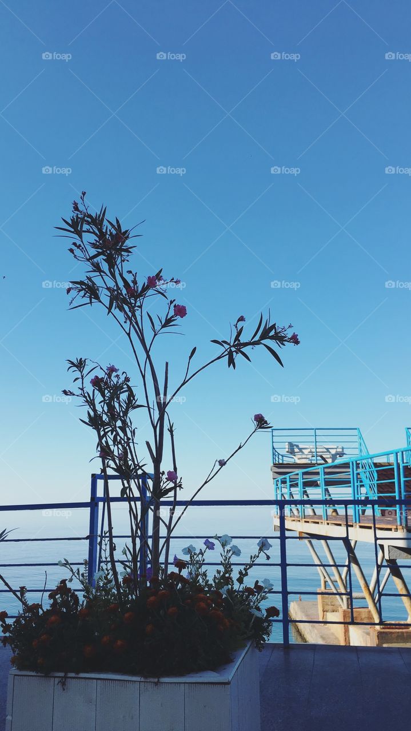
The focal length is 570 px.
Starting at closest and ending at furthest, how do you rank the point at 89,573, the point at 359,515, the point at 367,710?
1. the point at 367,710
2. the point at 89,573
3. the point at 359,515

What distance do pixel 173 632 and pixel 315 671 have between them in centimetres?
212

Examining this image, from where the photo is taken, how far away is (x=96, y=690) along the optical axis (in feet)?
6.64

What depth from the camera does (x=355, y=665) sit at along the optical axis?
386 centimetres

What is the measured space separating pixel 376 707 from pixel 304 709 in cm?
40

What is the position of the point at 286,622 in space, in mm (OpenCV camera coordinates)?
(614, 1943, 4289)

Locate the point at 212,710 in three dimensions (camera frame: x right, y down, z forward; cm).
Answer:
(3, 118, 194)

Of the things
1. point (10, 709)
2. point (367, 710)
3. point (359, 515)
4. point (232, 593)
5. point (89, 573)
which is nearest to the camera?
point (10, 709)

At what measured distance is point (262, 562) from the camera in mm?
3453

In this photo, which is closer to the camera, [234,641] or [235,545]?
[234,641]

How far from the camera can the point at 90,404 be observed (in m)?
2.75

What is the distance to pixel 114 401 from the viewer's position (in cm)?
272

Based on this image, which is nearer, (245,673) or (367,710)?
(245,673)

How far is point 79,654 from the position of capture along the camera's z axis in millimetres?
2127

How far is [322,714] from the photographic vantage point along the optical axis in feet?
9.92

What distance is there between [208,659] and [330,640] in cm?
1344

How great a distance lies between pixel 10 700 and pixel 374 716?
1.94m

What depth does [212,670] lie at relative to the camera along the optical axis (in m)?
2.06

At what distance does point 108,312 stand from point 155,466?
0.78 metres

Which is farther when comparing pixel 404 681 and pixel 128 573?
pixel 404 681

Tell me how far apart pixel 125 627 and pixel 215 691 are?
418 mm

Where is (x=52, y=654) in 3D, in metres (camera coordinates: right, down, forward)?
(-0.57, 1.08, 2.11)

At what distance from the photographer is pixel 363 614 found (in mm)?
12492
